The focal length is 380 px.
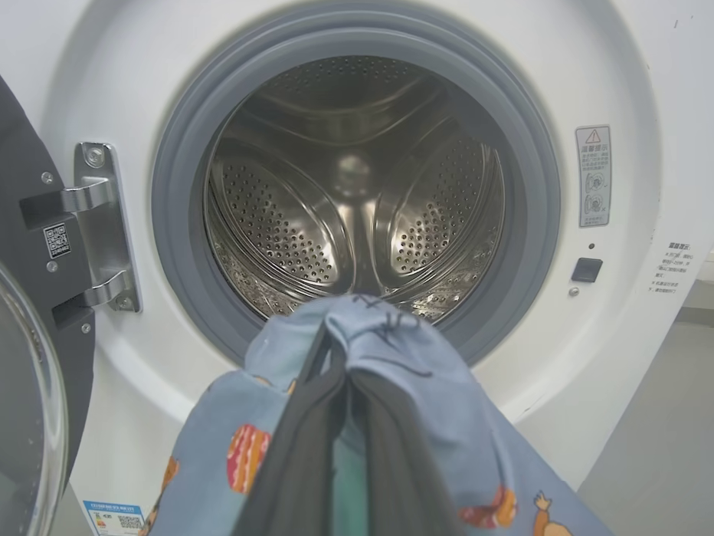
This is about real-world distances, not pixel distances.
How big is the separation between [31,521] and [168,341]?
7.05 inches

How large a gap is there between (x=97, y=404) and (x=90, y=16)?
0.318 meters

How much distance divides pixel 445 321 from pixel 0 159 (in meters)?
0.371

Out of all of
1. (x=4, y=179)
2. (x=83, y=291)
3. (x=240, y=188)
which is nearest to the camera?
(x=4, y=179)

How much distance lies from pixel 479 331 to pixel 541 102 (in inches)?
7.90

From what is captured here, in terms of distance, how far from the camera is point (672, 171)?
27.4 centimetres

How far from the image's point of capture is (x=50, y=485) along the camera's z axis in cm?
17.1

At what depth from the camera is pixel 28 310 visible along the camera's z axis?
0.464 feet

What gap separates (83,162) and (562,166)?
0.356 m

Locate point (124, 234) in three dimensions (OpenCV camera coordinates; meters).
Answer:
(-0.182, -0.026, 0.290)

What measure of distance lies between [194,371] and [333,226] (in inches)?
13.92

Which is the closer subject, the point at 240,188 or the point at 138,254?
the point at 138,254

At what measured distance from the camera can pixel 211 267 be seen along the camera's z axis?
1.159ft

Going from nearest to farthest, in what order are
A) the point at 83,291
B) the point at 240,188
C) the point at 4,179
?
the point at 4,179
the point at 83,291
the point at 240,188

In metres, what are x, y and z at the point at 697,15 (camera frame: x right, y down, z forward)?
(0.222, -0.165, 0.227)

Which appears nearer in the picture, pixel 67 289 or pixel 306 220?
pixel 67 289

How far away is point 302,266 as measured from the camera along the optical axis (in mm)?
685

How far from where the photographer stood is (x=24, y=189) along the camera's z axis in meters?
0.206

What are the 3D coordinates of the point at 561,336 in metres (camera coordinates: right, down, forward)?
(0.195, 0.065, 0.358)

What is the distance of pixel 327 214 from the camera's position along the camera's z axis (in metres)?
0.637

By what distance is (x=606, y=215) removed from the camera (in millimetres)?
307

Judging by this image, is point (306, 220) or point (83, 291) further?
point (306, 220)

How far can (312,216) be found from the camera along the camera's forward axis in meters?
0.642
